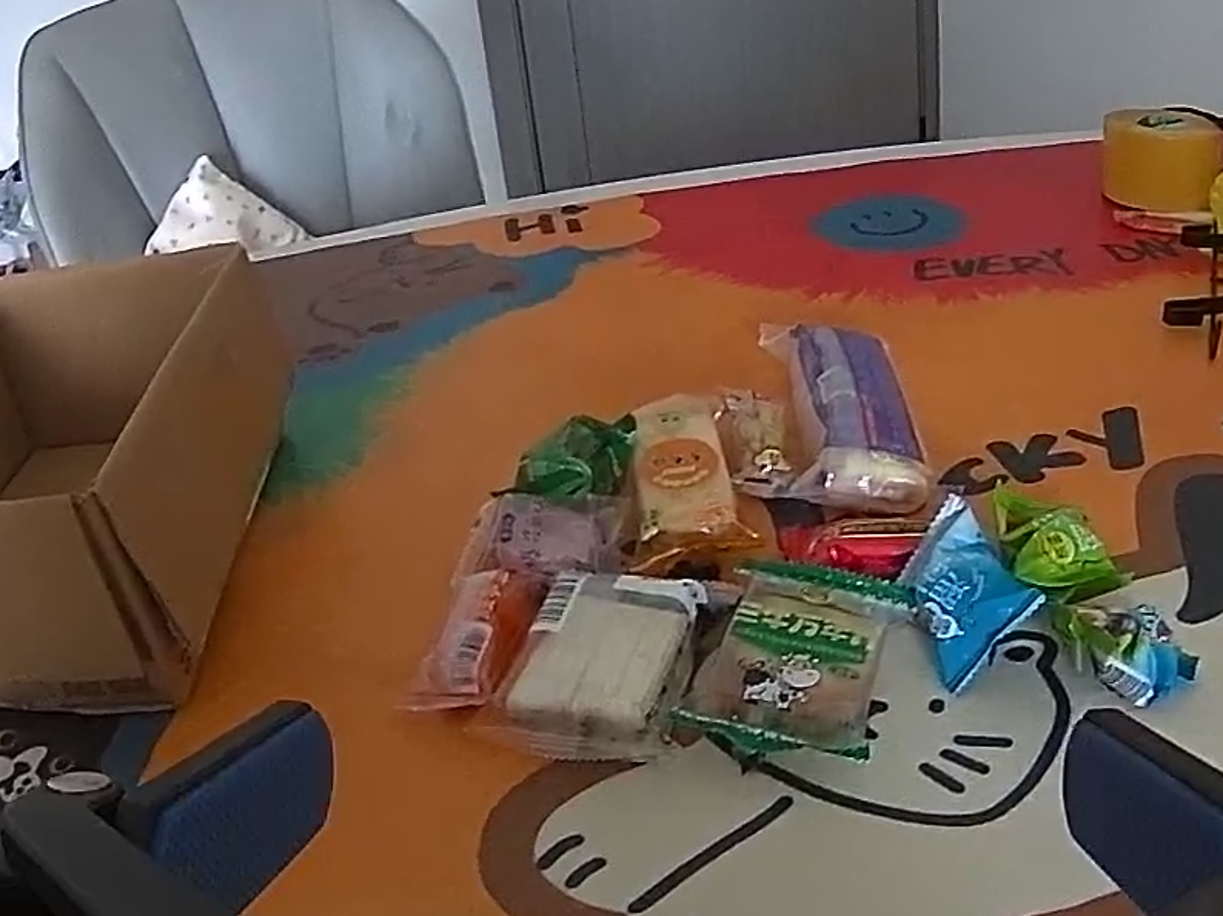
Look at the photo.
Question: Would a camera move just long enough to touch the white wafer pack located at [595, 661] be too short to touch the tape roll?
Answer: yes

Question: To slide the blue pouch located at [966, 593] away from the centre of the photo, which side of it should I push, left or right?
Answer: left

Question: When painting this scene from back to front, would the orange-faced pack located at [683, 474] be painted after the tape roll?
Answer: yes

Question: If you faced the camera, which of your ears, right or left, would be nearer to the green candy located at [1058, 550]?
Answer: left

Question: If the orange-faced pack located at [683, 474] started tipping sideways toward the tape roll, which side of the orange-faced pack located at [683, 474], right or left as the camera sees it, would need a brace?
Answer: right

